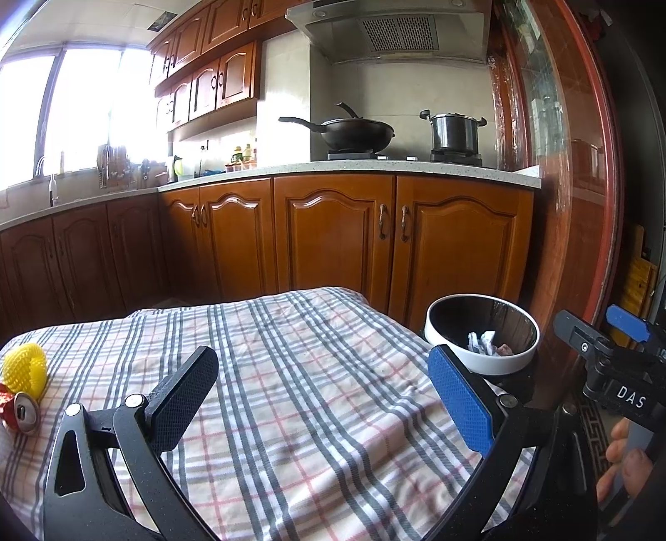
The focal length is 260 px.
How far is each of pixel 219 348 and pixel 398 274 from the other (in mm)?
631

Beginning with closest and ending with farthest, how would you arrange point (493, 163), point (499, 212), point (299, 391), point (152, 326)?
point (299, 391) → point (152, 326) → point (499, 212) → point (493, 163)

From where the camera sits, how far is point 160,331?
367 mm

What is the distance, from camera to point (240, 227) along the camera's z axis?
3.449ft

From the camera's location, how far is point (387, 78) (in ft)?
3.479

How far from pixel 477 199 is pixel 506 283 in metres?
0.278

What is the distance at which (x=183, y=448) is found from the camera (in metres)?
0.174

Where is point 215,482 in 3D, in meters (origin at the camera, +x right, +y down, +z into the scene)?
(-0.086, 0.172, 0.146)

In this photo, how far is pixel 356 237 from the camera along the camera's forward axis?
0.841m

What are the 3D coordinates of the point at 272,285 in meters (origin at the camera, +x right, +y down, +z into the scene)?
(-0.202, 0.051, 1.066)

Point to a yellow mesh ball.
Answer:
(26,373)

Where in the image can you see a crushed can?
(23, 412)

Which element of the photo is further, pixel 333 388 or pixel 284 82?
pixel 284 82

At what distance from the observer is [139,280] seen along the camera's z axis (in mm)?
1243

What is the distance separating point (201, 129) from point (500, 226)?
6.625 ft

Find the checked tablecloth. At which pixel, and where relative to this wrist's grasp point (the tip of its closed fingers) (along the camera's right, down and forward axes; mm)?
(300, 375), offset (-24, 87, 162)

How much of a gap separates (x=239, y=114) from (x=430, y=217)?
4.593 feet

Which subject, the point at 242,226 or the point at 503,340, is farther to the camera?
the point at 242,226

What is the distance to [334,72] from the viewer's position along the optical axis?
1.154 metres

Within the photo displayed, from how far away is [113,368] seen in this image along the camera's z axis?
0.846 ft
